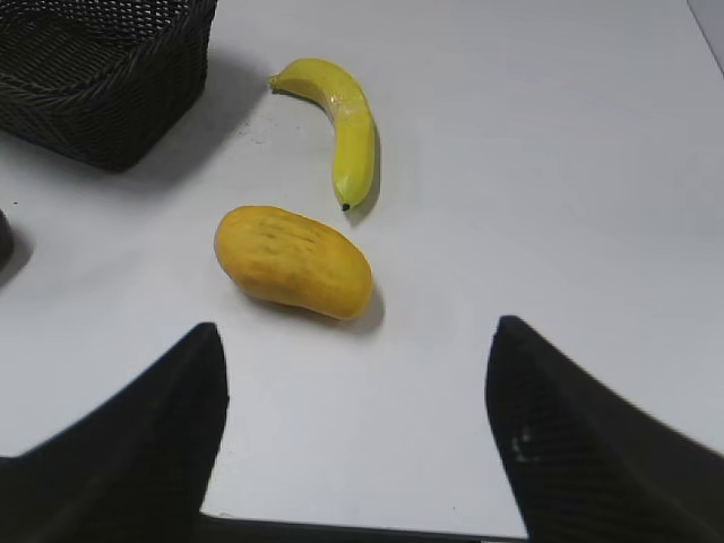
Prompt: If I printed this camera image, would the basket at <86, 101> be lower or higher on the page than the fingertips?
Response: higher

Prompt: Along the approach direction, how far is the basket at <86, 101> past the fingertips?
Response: 11.3 inches

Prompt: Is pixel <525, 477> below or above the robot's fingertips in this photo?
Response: below

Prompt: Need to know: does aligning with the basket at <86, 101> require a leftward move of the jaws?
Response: yes

